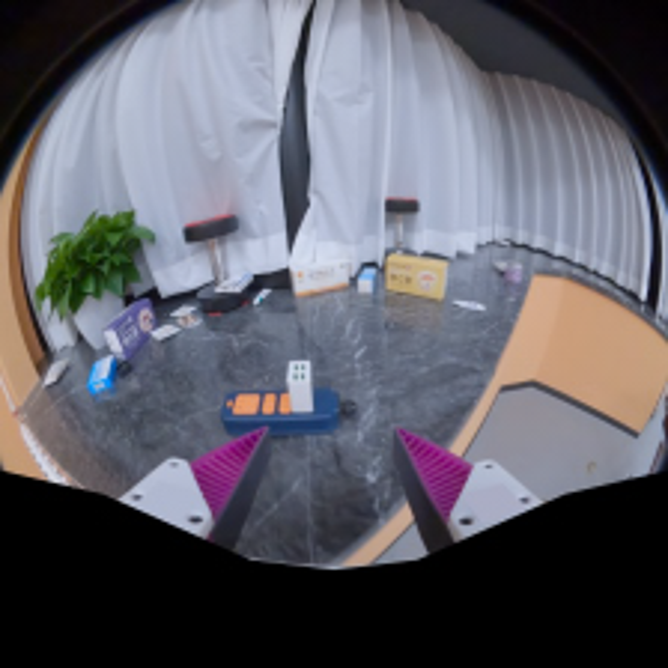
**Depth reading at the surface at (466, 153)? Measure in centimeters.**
84.5

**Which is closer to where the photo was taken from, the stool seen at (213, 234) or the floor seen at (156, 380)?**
floor

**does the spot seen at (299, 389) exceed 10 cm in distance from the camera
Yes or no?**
yes

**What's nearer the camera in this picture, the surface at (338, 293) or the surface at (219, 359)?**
surface at (219, 359)

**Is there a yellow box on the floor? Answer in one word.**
Yes

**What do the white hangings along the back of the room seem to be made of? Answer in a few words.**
Thin white fabric

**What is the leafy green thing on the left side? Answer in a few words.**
A potted plant

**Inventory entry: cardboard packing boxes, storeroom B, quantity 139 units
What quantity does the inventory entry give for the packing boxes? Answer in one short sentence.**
The entry gives a quantity of 139 units.

